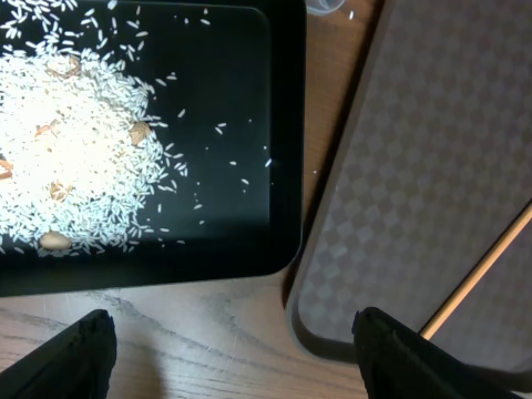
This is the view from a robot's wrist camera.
* **Cam view up-or-down from the gripper's centerline for the black tray at (x=235, y=59):** up
* **end effector lateral offset to the black tray at (x=235, y=59) (inches; count left as positive):** -0.1
* **the black tray at (x=235, y=59) depth value (inches):** 9.6
